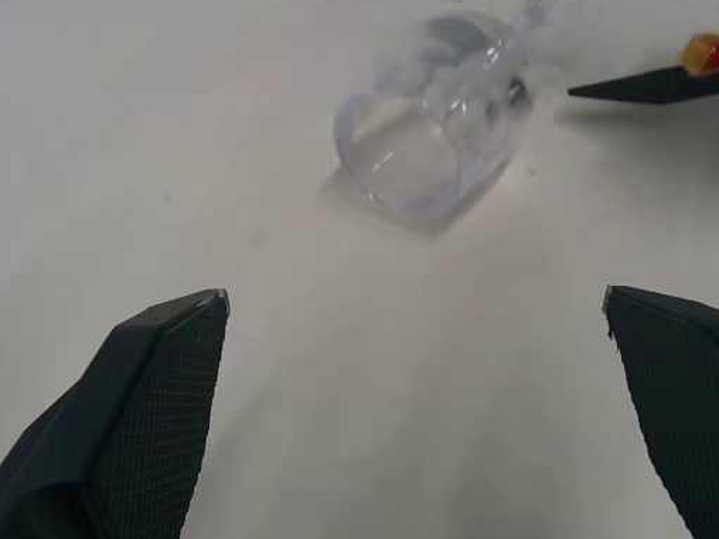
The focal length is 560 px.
What's the range from the camera to the surface at (630,360)? Answer: About 0.094 m.
Depth to the surface at (667,304), please. Answer: Looks like 0.087 m.
distance the surface at (667,304) and the surface at (350,198) Answer: I'd say 0.187 m.
Using depth, how far is the surface at (630,360) from the surface at (115,401)? Answer: 0.080 m
Is the surface at (115,401) more distant from the camera than 0.031 m? True or false? Answer: True
I want to know how far the surface at (667,337) is from the surface at (173,517). Answer: 0.075 m or so.
What distance separates the surface at (173,517) from the camera? Answer: 0.076 m or so.
